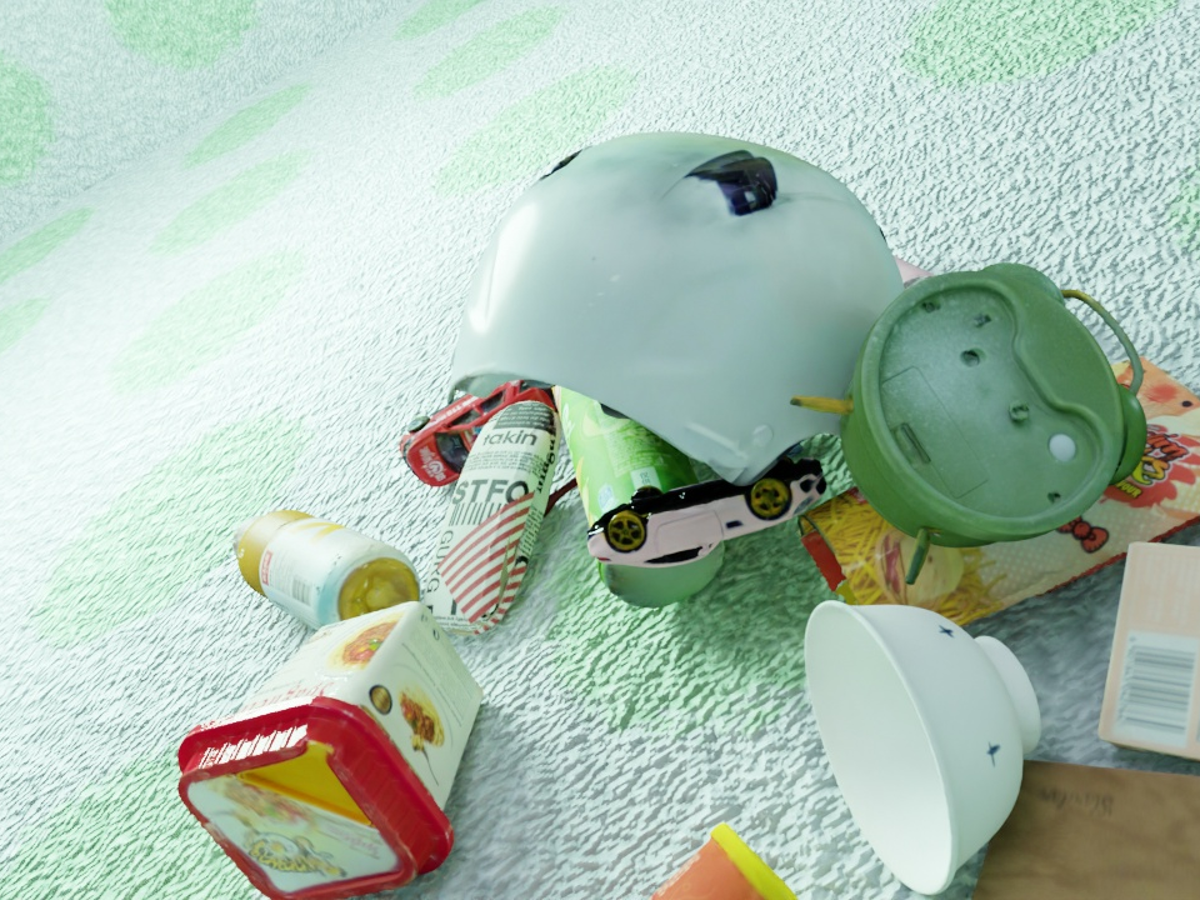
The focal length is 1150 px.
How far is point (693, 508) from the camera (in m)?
0.544
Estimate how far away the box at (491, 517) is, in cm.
73.0
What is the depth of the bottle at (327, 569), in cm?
77.3
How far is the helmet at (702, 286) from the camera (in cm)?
59.1
